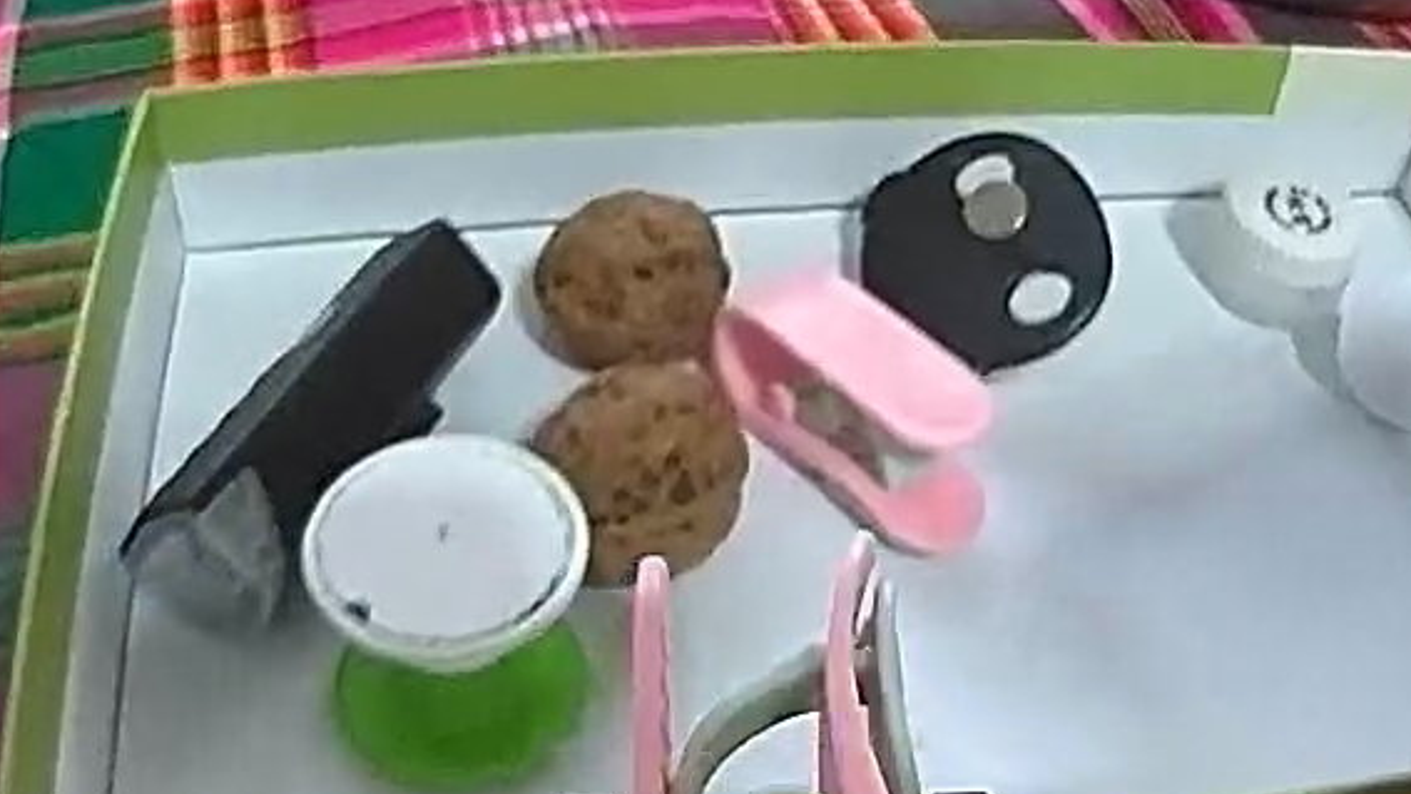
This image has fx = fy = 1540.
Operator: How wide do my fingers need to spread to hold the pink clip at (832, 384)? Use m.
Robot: 0.027 metres
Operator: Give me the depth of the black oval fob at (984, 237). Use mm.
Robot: 237 millimetres
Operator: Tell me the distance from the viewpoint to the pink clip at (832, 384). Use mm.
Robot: 215 millimetres
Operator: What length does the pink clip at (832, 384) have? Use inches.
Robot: 1.8 inches
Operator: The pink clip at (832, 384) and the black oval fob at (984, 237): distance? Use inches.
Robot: 1.6 inches
